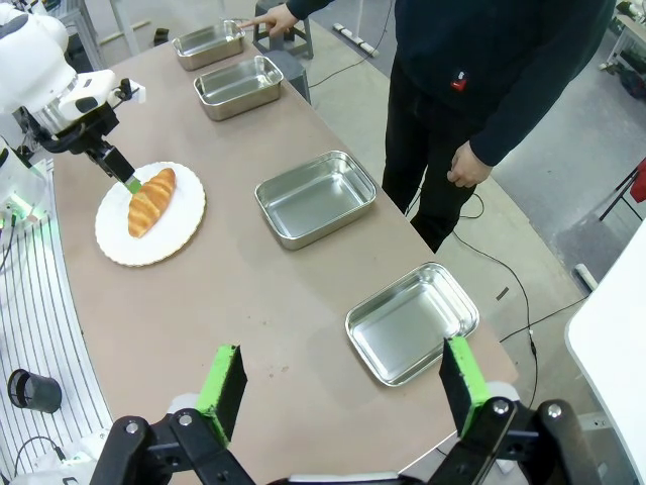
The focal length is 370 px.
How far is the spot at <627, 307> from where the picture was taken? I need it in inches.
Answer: The depth is 22.8 in.
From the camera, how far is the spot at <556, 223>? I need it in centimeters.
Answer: It's 173.5 cm away.
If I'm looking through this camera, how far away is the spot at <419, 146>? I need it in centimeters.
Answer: 101.7 cm or so.
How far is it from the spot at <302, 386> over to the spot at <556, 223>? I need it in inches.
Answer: 72.2 in or so.
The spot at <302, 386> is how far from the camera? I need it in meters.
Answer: Maybe 0.509 m.
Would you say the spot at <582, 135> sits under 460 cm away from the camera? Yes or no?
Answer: yes
